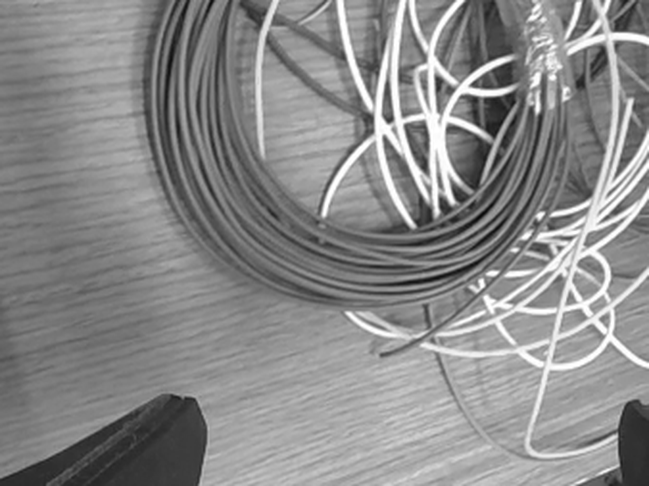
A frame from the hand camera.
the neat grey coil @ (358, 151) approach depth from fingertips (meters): 0.095
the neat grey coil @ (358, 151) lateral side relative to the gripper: left
